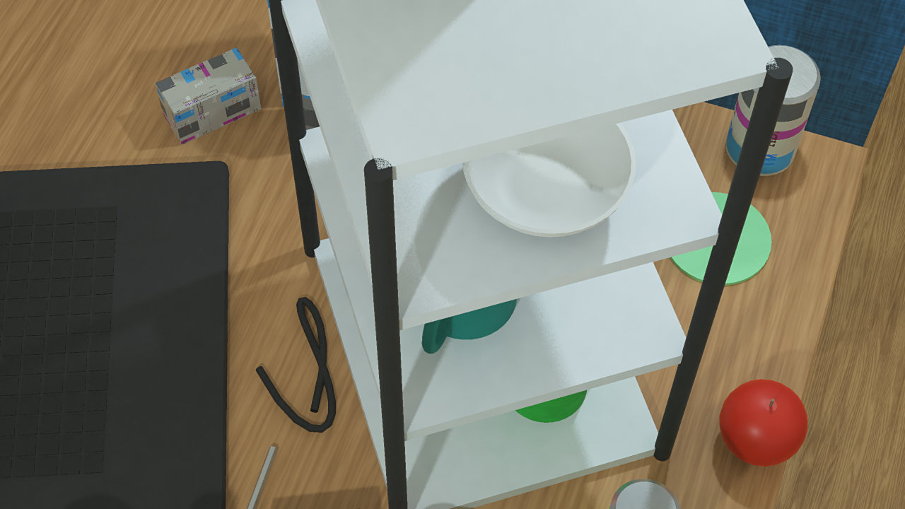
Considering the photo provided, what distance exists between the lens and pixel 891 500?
2131 mm

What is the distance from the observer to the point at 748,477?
130.9 cm

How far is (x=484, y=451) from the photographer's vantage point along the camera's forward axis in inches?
51.35

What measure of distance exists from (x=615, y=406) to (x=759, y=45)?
1.697 feet

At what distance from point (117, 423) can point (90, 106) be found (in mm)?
347

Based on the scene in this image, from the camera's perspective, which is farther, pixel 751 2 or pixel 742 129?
pixel 751 2

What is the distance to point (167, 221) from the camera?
4.661ft

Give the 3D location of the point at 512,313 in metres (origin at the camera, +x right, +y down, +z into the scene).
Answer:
(0.046, 0.045, 1.176)

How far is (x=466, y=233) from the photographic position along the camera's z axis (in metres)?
1.010

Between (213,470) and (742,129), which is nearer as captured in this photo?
(213,470)

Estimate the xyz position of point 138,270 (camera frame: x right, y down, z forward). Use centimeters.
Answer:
(-28.1, 1.4, 139.4)

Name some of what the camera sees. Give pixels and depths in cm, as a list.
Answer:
- box [208, 95]: 144.5 cm

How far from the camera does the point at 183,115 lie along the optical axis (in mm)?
1444

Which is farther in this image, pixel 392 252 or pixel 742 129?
pixel 742 129

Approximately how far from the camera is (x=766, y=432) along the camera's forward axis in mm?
1263

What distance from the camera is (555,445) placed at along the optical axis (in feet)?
4.290

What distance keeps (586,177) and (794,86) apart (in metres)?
0.412

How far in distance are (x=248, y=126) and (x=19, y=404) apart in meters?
0.347
